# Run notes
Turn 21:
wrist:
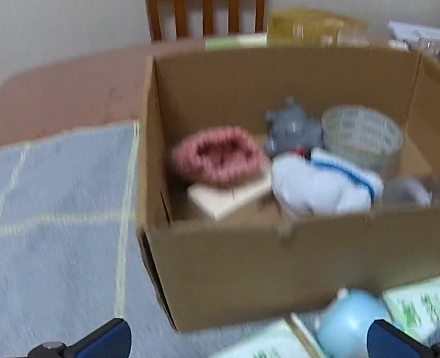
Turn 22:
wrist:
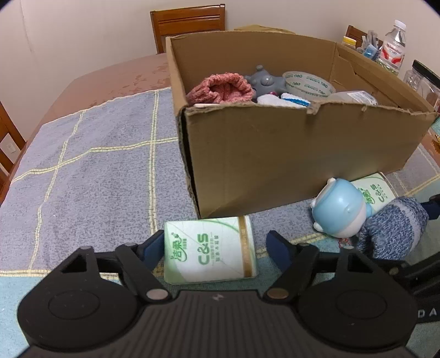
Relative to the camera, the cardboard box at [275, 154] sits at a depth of 0.11 metres.
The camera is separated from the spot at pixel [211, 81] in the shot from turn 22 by 0.19 metres.
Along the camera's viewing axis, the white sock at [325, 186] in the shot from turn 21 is 0.27 metres out.
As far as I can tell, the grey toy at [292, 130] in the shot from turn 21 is 0.32 metres from the camera.
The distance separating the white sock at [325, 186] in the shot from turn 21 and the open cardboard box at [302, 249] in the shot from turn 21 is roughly 0.11 metres.
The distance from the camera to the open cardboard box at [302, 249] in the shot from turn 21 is 0.17 metres.
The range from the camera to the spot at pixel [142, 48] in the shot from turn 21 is 0.64 metres.
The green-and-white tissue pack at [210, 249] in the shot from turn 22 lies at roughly 0.13 metres from the camera.
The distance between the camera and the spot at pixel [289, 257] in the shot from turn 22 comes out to 0.10 metres.
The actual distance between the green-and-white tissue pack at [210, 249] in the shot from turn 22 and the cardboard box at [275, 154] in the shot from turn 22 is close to 0.07 metres.
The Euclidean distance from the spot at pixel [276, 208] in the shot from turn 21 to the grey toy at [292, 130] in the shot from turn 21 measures 0.07 metres.
